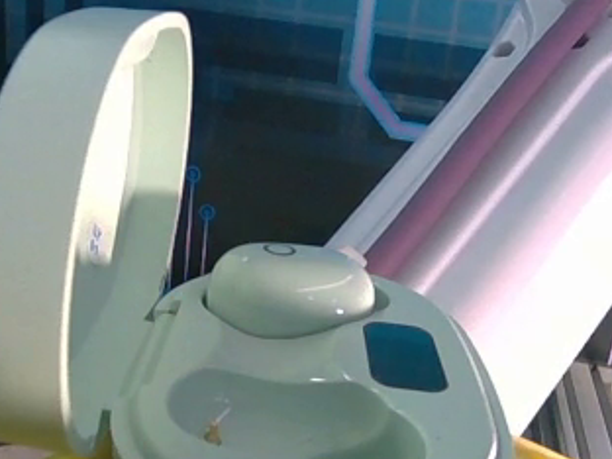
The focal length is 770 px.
**Question:** quick check: the spot at pixel [150, 420] or the spot at pixel [354, 157] closer to cam?
**Answer:** The spot at pixel [150, 420].

**Question:** quick check: the spot at pixel [609, 204] or the spot at pixel [403, 26] closer to cam?
**Answer:** The spot at pixel [609, 204].

**Question:** quick check: the spot at pixel [326, 193] or the spot at pixel [118, 40] closer to cam?
**Answer:** The spot at pixel [118, 40].

